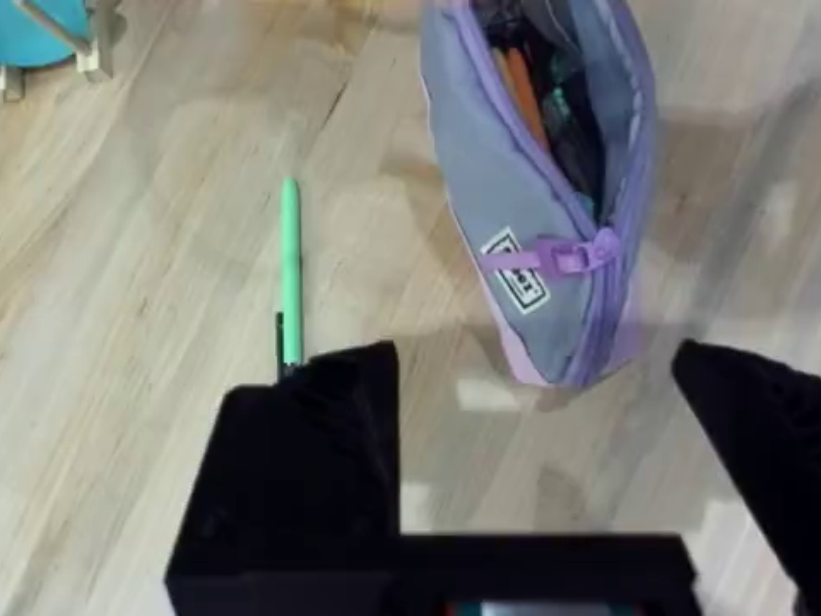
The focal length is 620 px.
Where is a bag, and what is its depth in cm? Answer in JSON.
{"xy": [539, 79], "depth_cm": 33.6}
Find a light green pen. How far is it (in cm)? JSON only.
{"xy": [291, 199], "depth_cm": 37.7}
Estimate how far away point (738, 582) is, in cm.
31.2
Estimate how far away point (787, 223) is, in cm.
33.1
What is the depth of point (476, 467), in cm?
34.2
